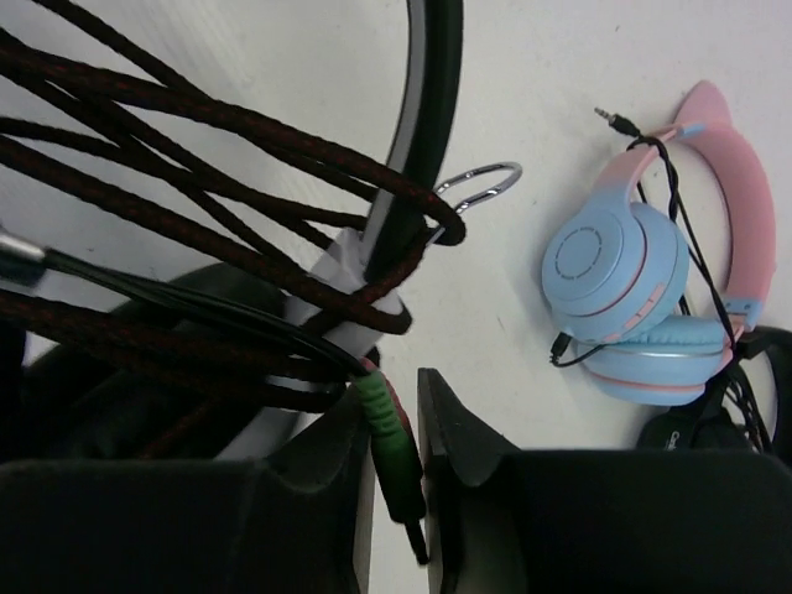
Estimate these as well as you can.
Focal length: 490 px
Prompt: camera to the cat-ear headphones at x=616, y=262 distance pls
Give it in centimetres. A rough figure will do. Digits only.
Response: 26

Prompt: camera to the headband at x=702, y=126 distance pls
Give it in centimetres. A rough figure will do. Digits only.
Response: 31

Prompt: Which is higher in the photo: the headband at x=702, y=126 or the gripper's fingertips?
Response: the headband at x=702, y=126

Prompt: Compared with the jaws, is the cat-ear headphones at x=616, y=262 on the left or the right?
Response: right

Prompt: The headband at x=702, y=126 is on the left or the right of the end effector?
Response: right

